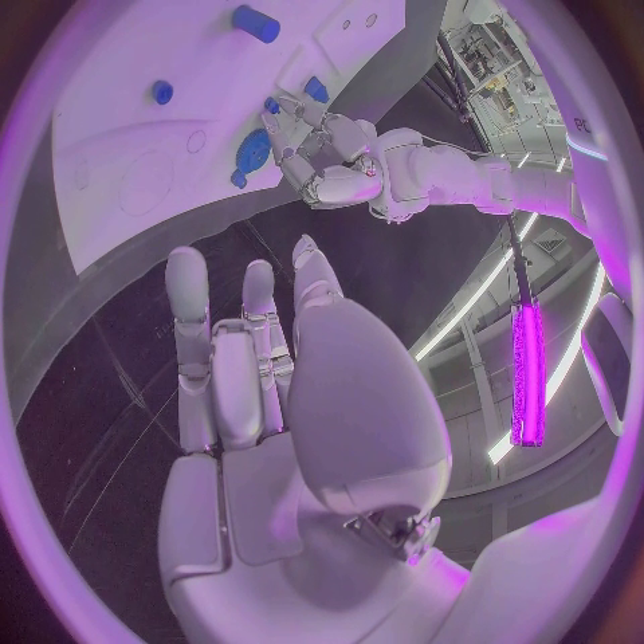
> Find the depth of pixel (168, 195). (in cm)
~15.2 centimeters
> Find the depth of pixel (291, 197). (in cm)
~55.3 centimeters
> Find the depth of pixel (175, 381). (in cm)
~57.6 centimeters
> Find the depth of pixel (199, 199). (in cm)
~20.5 centimeters
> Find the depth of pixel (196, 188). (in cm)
~18.6 centimeters
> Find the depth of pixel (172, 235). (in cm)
~21.3 centimeters
